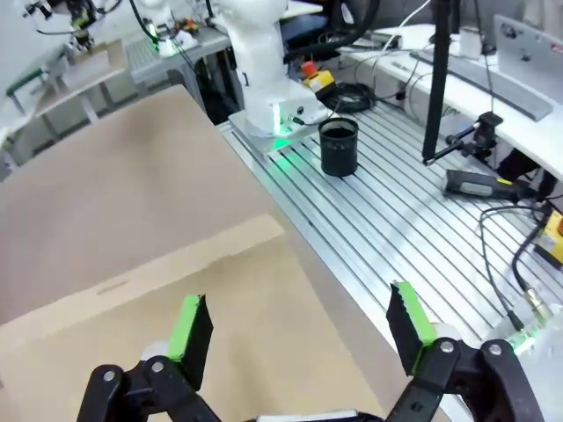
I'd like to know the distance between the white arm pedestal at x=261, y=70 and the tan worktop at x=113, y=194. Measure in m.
0.411 metres
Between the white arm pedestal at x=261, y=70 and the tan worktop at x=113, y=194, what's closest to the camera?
the tan worktop
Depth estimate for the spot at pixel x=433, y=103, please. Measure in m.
0.431 metres
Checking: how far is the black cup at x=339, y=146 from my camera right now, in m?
0.614 metres
